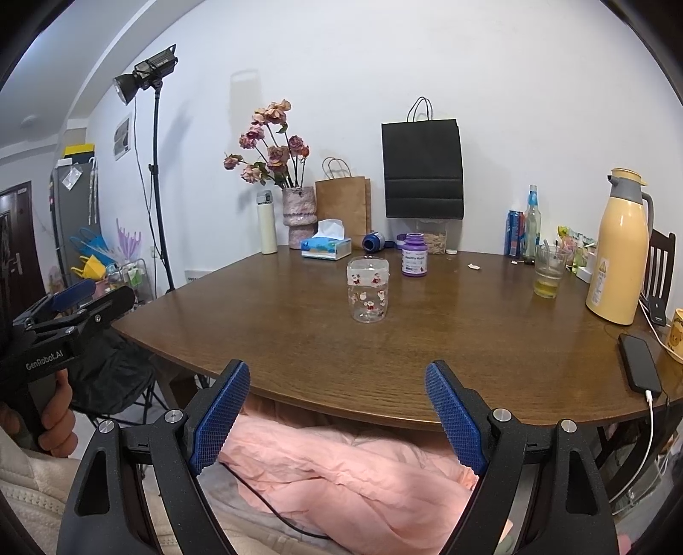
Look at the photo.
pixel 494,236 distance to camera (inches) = 32
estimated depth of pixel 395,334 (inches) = 15
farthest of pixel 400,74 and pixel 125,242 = pixel 125,242
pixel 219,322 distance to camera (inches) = 17
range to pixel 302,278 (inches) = 26
